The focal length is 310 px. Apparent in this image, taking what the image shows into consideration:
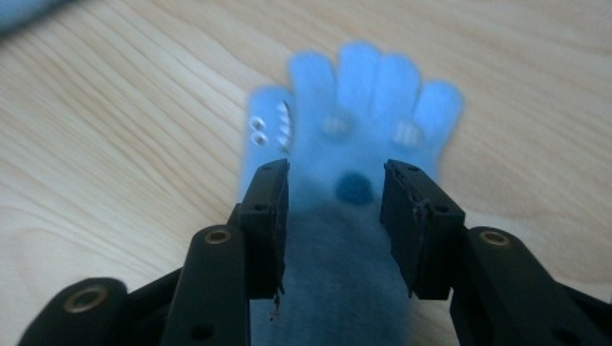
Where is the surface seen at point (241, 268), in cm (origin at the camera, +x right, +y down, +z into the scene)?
(-1.2, 1.8, 5.9)

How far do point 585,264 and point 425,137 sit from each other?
75mm

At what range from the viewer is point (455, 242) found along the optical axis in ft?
0.23

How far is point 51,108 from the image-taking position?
13.7 centimetres

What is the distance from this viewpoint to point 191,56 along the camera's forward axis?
14.8cm

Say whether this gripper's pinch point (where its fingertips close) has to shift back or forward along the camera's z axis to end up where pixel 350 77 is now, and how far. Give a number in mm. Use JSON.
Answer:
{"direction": "forward", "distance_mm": 23}

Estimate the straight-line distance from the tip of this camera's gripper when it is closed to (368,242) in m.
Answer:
0.03

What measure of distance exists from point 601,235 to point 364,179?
3.73 inches

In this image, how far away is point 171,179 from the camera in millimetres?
125

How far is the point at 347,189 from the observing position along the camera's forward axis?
0.11 meters

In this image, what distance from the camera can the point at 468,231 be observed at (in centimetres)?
7.0

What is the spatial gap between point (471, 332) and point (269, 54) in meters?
0.13

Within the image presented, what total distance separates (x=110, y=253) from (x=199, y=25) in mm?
112

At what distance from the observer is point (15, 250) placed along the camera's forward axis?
4.49 inches

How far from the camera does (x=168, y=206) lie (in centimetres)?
12.1

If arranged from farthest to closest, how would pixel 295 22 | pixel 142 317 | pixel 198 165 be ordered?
pixel 295 22 → pixel 198 165 → pixel 142 317

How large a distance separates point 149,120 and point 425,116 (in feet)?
0.38

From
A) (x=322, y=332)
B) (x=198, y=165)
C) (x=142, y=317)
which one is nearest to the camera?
(x=142, y=317)

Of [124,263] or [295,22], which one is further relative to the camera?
[295,22]

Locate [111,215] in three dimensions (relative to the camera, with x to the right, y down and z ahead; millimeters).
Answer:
(-74, 16, 120)

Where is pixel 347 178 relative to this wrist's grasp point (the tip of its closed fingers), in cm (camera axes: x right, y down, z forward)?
(0.6, -0.5, 0.3)

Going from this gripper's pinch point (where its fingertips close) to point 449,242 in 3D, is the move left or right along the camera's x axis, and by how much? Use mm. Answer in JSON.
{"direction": "right", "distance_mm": 24}

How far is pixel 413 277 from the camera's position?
0.08 m

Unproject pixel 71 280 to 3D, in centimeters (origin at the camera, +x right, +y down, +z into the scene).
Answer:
(-8.3, 3.8, 11.1)

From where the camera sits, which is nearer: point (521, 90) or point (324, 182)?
point (324, 182)

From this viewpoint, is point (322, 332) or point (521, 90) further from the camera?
point (521, 90)

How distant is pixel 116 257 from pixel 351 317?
0.09 m
